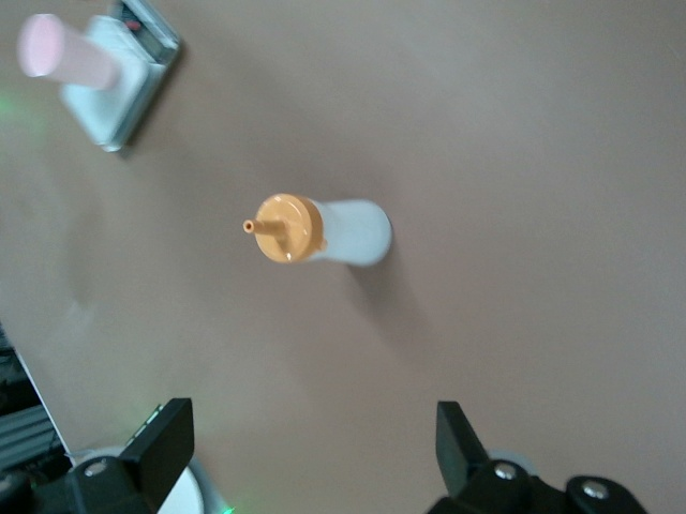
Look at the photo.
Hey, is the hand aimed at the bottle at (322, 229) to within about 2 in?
No

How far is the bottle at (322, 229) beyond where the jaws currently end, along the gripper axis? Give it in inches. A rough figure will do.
Roughly 7 in

